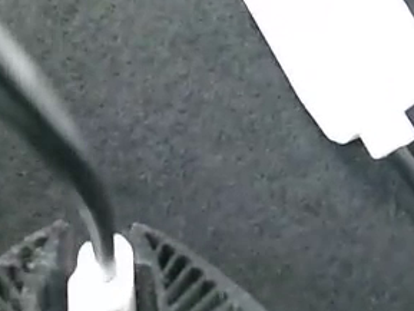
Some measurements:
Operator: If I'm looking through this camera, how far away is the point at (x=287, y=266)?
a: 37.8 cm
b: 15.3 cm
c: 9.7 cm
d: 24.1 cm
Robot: b: 15.3 cm
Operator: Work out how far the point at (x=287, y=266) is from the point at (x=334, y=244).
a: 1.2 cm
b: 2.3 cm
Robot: a: 1.2 cm
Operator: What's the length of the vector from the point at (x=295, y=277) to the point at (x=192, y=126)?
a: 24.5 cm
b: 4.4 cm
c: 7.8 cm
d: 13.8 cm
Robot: b: 4.4 cm
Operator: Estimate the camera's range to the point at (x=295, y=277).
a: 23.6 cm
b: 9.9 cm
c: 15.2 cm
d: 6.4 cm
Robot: c: 15.2 cm
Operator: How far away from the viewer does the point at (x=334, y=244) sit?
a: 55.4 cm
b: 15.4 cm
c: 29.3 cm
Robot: b: 15.4 cm
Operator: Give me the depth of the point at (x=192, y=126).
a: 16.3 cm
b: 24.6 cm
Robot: a: 16.3 cm
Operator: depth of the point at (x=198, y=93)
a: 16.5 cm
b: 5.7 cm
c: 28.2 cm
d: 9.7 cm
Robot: a: 16.5 cm
